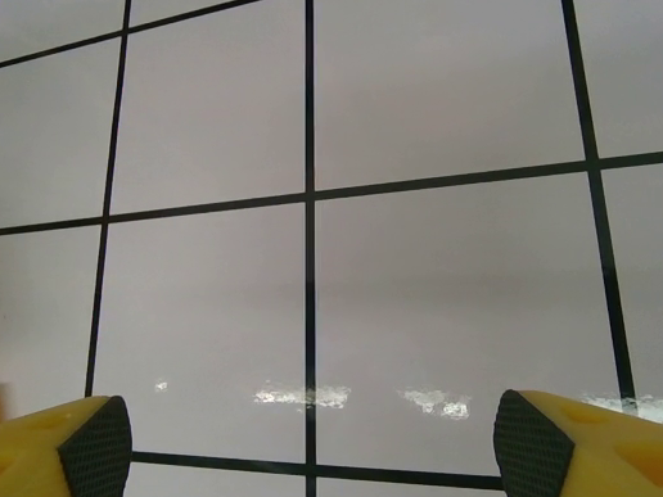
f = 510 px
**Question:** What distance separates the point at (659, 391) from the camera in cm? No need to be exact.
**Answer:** 16 centimetres

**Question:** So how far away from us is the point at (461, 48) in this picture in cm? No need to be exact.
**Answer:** 20 centimetres

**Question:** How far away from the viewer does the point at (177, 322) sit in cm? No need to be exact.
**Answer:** 21 centimetres

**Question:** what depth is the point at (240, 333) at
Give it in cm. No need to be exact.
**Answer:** 20 centimetres

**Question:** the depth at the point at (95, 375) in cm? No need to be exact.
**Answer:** 21 centimetres

